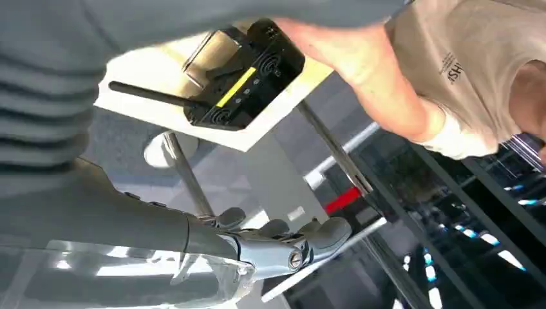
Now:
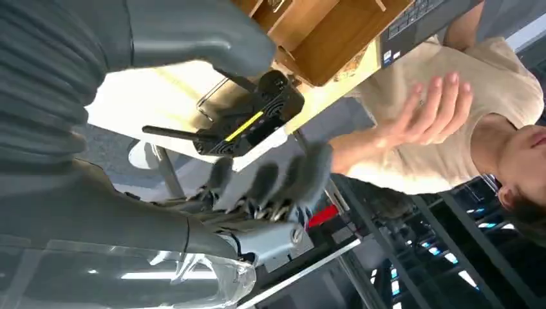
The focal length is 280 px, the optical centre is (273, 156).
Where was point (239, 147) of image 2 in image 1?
[236, 116]
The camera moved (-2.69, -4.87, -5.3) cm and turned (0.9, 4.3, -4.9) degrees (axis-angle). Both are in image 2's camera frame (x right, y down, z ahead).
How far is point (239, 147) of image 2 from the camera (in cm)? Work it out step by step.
In image 1: (236, 116)
Lens distortion: small
Without the rotation = (236, 116) rotated by (-0.9, -4.3, 4.9) degrees = (218, 116)
Disparity in y = 116 − 147 = -31 px
Pixels from centre = 116 − 156 = -40 px
Depth = (focal length × move down − pixels from centre × move ahead) ÷ disparity = (280 × (-4.87) − (-40) × (-5.3)) ÷ (-31) = (-1363.6 − 212) ÷ (-31) = -1575.6 ÷ (-31) = 50.8 cm
